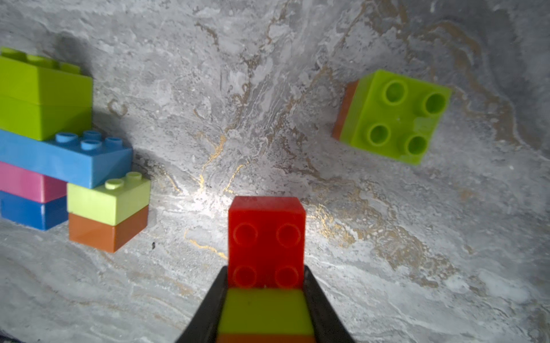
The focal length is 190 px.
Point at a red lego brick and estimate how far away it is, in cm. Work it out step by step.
Location: (266, 219)
Opposite edges: (228, 241), (304, 242)
Span in the image = sqrt((304 - 228)^2 + (242 - 241)^2) = 76 px
Real span: about 3.0 cm
Depth = focal length * real span / span in the image = 190 * 3.0 / 76 = 7.5 cm
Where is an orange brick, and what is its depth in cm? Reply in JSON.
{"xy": [106, 237], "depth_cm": 12.0}
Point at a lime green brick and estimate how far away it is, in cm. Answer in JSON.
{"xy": [106, 204], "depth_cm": 11.4}
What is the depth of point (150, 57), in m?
0.123
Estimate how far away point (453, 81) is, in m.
0.111
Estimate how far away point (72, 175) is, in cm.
11.2
